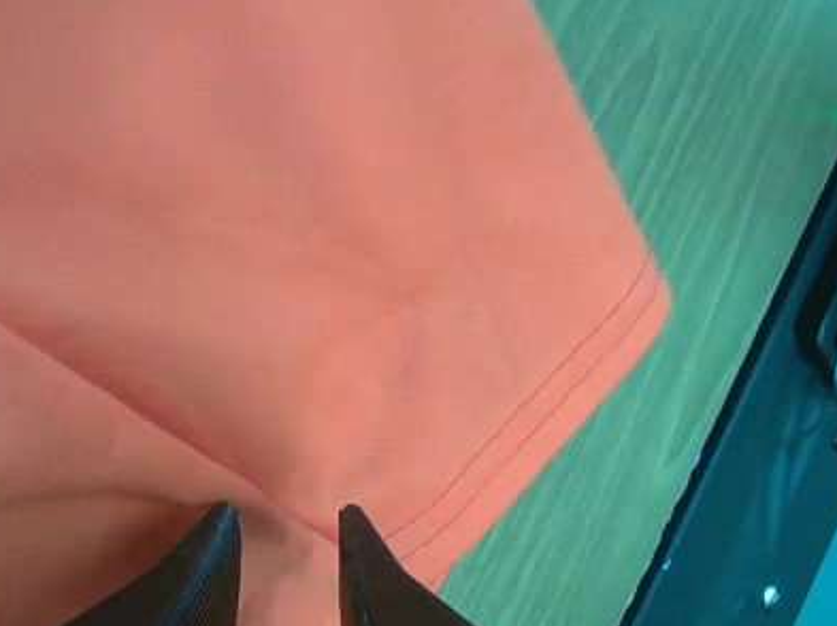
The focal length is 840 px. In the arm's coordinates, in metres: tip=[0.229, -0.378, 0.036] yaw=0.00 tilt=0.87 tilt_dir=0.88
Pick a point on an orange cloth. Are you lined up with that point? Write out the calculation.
Orange cloth: at (165, 171)
Spot straight below the gripper: (252, 504)
Gap right in the image ≈ -0.013 m
Gap up in the image ≈ 0.060 m
Image right, in the arm's axes = (cos(yaw), sin(yaw)) = (cos(0.00), sin(0.00)) = (1.000, 0.000)
Image up, in the arm's axes = (-sin(yaw), cos(yaw)) = (0.000, 1.000)
Move = gap right × image right + gap up × image up = -0.013 × (1.000, 0.000) + 0.060 × (0.000, 1.000) = (-0.013, 0.060) m
Goal = tip + move = (0.229, -0.378) + (-0.013, 0.060) = (0.216, -0.318) m
Distance to move = √((-0.013)² + 0.060²) = 0.061 m
Lined up (within 0.02 m)? 0.061 ≥ 0.02, so no
